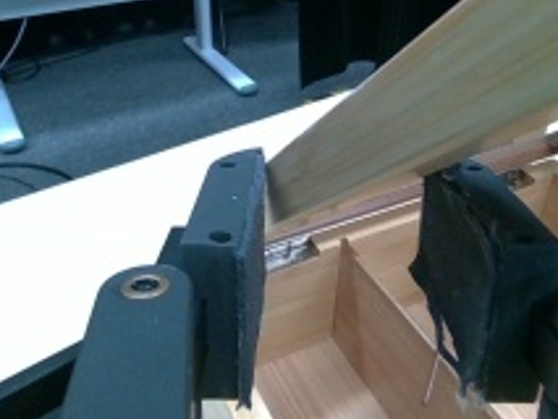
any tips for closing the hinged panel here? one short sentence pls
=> Get the gripper fingers out of the way first, then lower it gently on its hinges.
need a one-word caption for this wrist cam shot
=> Box
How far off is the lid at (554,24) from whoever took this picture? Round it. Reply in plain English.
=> The distance between the lens and the lid at (554,24) is 5 centimeters.
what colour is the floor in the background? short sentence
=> The floor is a dark blue-grey.
